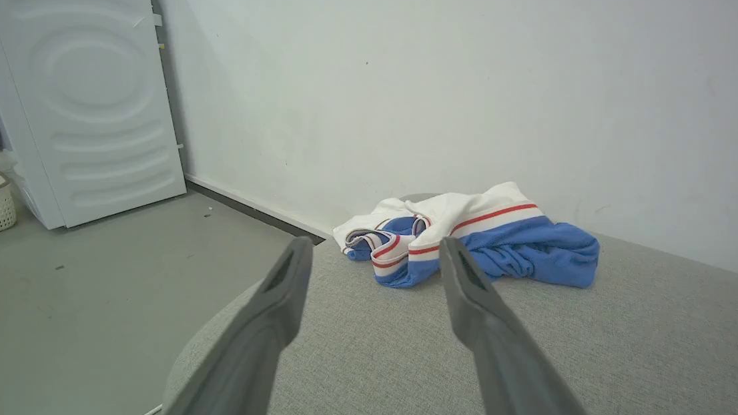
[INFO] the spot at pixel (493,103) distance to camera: 639 millimetres.
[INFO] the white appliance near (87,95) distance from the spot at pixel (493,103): 1168 millimetres.
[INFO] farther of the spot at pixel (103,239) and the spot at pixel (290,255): The spot at pixel (103,239).
